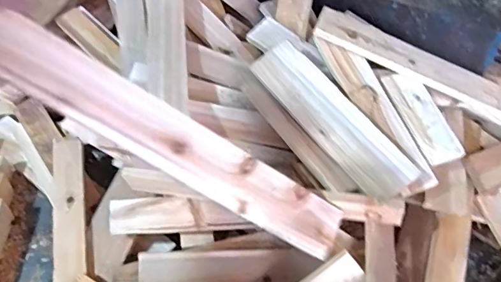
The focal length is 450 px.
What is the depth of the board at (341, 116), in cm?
67.3
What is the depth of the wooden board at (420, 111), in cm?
70.4
